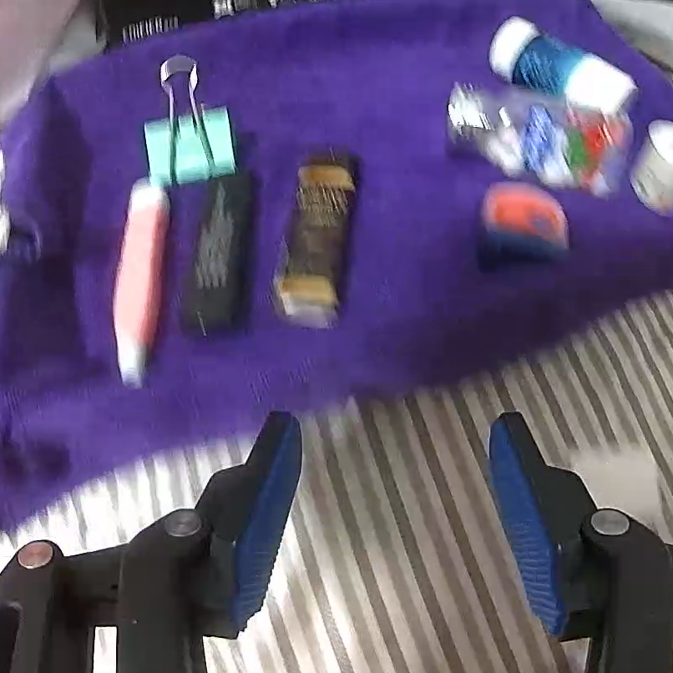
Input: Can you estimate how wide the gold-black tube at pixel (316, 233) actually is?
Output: 1 inch
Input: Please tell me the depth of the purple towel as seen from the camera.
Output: 6 inches
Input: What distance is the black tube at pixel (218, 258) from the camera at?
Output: 7 inches
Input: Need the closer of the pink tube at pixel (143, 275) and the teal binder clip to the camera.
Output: The pink tube
